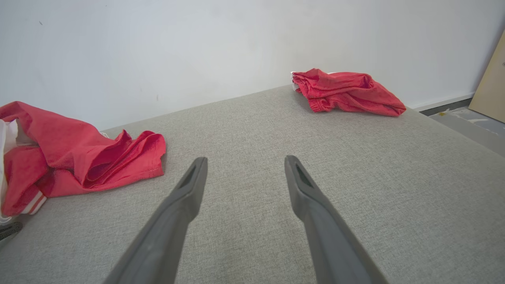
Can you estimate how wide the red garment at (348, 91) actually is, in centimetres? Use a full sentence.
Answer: Measured across, the red garment at (348, 91) comes to 6.0 cm.
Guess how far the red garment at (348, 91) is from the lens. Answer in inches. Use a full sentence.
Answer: The distance from the camera to the red garment at (348, 91) is 11.5 in.
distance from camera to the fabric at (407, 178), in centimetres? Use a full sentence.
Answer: The fabric at (407, 178) appears at a camera distance of 19.9 cm.
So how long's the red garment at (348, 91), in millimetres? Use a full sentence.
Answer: The longest measurement of the red garment at (348, 91) is around 145 mm.
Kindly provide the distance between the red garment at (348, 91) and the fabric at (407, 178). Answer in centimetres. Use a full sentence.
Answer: The actual distance between the red garment at (348, 91) and the fabric at (407, 178) is close to 15.4 cm.
